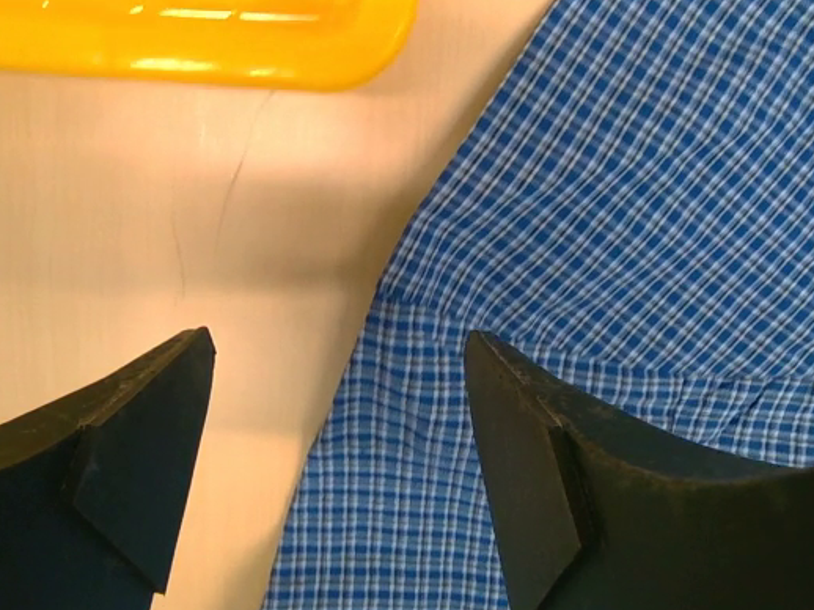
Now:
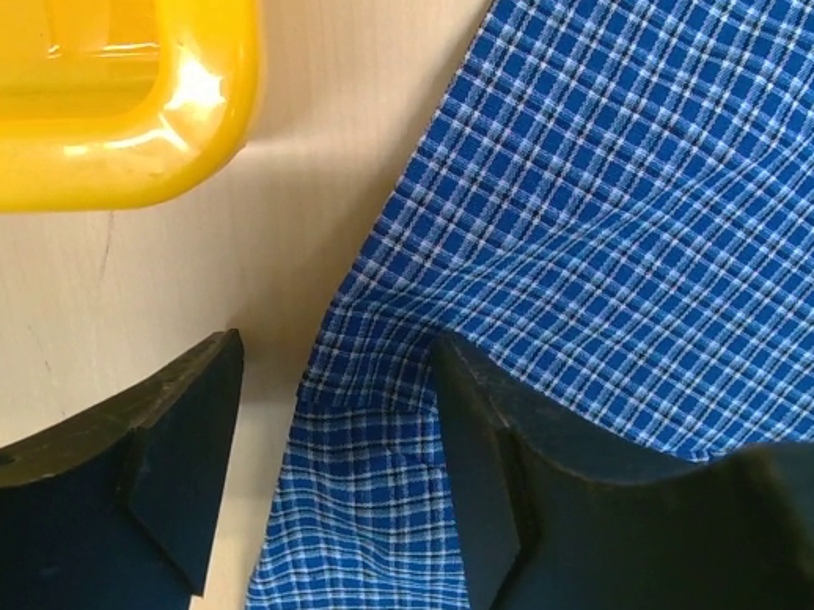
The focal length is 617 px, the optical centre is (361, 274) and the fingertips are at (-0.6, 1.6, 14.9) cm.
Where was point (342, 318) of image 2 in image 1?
[419, 230]
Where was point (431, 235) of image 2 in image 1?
[491, 171]
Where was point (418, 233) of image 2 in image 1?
[482, 169]
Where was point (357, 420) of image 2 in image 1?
[418, 315]
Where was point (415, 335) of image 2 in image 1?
[473, 258]
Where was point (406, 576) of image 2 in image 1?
[437, 452]
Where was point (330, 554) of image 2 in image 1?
[378, 431]
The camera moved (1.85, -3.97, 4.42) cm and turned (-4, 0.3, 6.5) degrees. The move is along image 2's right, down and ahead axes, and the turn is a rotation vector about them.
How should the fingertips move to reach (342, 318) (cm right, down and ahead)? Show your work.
Match in image 1: (419, 230)
Lens distortion: small
Corrected for the turn = (419, 230) rotated by (4, -0.3, -6.5) degrees = (408, 180)
Parallax in y = 180 - 318 = -138 px
Pixels from centre = 180 - 274 = -94 px
Depth = (focal length · move down - pixels from centre · move ahead) / parallax = (617 · (-3.97) - (-94) · 4.42) / (-138) = (-2449.49 - (-415.48)) / (-138) = -2034.01 / (-138) = 14.7 cm
Right of the camera = (x - centre x) · depth / focal length = (342 - 361) · 14.7 / 617 = -0.5 cm
Down from the camera = (y - centre y) · depth / focal length = (318 - 274) · 14.7 / 617 = 1.0 cm
Offset = (right, down, depth) - fingertips = (-0.5, 1.0, 14.7) - (-0.6, 1.6, 14.9) = (0.1, -0.6, -0.2) cm
Is that point where the fingertips would close? yes
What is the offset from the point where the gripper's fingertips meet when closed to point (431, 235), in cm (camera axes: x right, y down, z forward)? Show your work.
Match in image 1: (491, 171)
Lens distortion: small
Corrected for the turn = (491, 171) rotated by (4, -0.3, -6.5) degrees = (474, 112)
Parallax in y = 112 - 235 = -123 px
Pixels from centre = 112 - 274 = -162 px
Depth = (focal length · move down - pixels from centre · move ahead) / parallax = (617 · (-3.97) - (-162) · 4.42) / (-123) = (-2449.49 - (-716.04)) / (-123) = -1733.45 / (-123) = 14.1 cm
Right of the camera = (x - centre x) · depth / focal length = (431 - 361) · 14.1 / 617 = 1.6 cm
Down from the camera = (y - centre y) · depth / focal length = (235 - 274) · 14.1 / 617 = -0.9 cm
Offset = (right, down, depth) - fingertips = (1.6, -0.9, 14.1) - (-0.6, 1.6, 14.9) = (2.2, -2.5, -0.8) cm
Is that point where the fingertips would close? no
